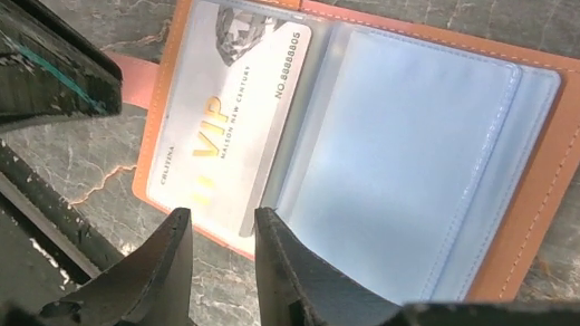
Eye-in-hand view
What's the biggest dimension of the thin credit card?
around 0.093 meters
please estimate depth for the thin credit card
Looks like 0.191 meters.
